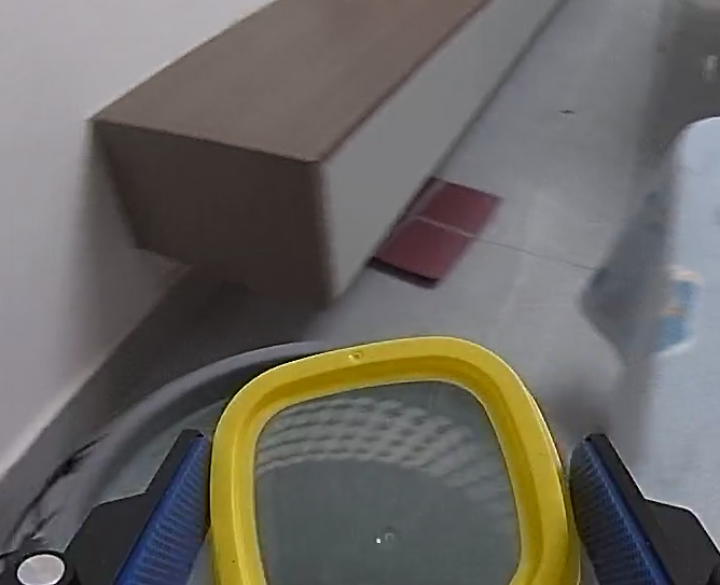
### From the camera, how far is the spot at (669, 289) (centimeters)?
~40.0 centimeters.

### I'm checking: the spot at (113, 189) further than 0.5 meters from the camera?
Yes.

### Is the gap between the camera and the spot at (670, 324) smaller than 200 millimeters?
No.

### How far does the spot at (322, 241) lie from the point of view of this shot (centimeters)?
~70.0 centimeters.

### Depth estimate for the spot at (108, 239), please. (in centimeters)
~82.6 centimeters.

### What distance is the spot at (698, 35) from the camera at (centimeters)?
~187.2 centimeters.

